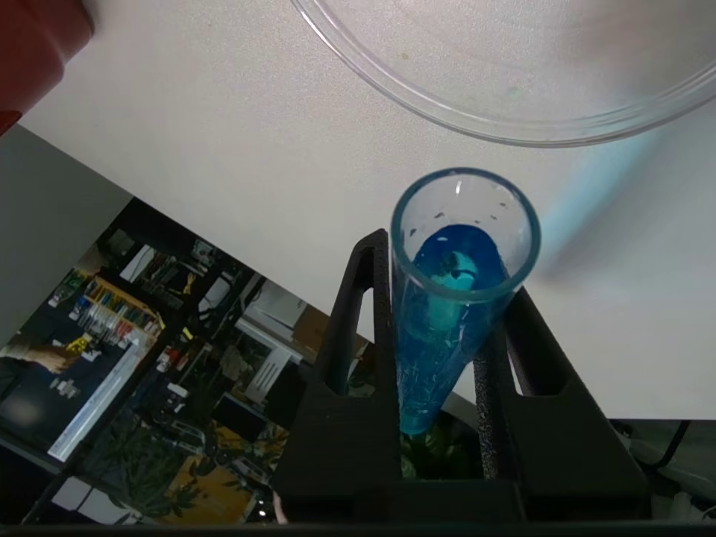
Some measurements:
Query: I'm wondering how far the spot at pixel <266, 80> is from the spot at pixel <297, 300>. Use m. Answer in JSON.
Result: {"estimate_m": 2.617}
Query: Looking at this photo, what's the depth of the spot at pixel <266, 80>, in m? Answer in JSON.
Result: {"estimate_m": 0.202}
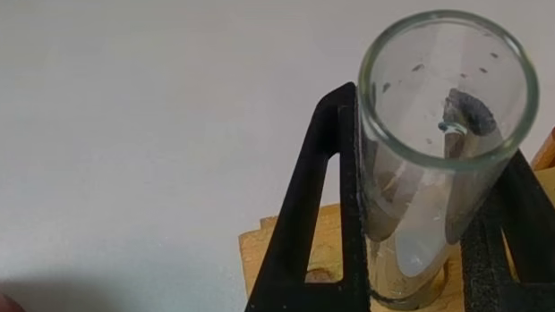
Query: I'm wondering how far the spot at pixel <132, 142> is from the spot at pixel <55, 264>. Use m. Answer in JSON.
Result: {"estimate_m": 0.062}
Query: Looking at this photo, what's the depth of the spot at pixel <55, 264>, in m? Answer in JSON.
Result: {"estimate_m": 0.264}
